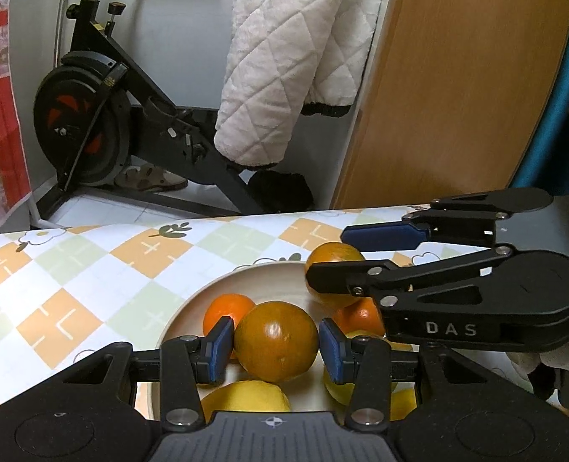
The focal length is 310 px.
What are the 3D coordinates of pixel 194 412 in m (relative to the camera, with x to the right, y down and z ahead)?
(-0.020, 0.041, 0.061)

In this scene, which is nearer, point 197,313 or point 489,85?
point 197,313

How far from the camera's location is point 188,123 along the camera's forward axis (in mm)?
709

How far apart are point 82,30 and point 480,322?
110.2 centimetres

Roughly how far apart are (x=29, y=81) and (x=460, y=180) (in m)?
1.42

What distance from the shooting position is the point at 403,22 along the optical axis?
14.38 inches

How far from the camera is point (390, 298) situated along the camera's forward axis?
124 mm

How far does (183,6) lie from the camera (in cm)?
86.0

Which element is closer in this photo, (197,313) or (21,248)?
(197,313)

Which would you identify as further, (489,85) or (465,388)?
(489,85)

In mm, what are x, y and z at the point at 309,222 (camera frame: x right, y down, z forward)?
(27, -9, 336)

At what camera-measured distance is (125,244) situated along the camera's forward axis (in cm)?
26.1

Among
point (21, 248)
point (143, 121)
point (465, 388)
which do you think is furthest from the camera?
point (143, 121)

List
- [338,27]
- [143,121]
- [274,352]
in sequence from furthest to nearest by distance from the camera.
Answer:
[143,121] > [338,27] > [274,352]

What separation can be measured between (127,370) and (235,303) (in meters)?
0.11

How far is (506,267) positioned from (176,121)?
0.69m

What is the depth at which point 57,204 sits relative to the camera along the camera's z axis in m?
0.97

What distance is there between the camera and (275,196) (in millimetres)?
1078

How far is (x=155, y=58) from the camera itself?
98.5 centimetres

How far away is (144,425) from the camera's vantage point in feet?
0.17

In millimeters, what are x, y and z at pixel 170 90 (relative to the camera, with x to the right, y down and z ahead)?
(-429, -542, 1062)

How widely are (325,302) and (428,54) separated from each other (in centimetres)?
41.5

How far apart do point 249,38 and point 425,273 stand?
0.58 m
